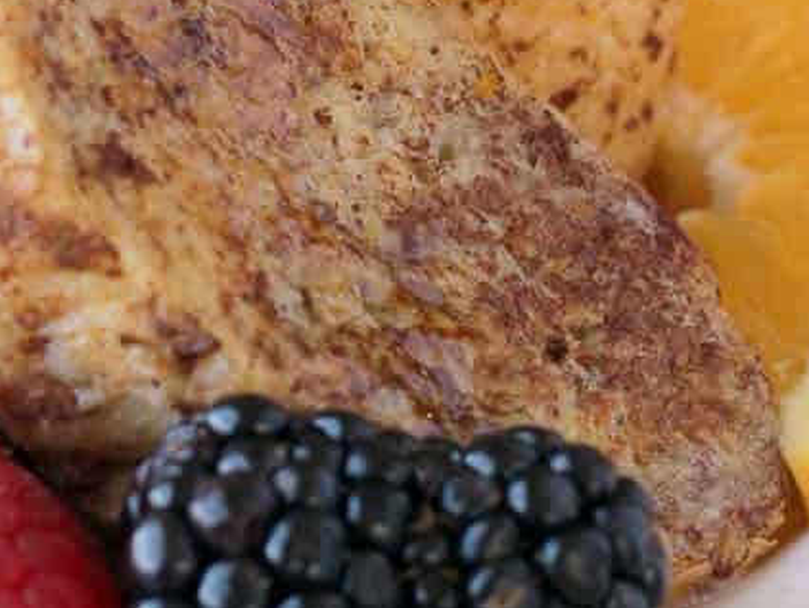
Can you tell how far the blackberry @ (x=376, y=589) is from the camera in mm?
Close to 323 mm.

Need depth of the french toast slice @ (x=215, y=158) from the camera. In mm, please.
Looks like 348 mm.

